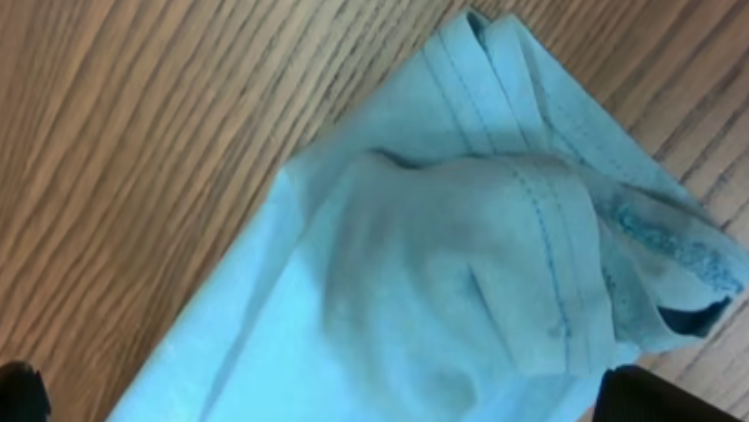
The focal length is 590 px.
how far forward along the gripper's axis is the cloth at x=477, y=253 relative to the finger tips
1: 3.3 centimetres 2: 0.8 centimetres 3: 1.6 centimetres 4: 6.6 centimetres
4
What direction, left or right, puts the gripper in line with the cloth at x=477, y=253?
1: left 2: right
2
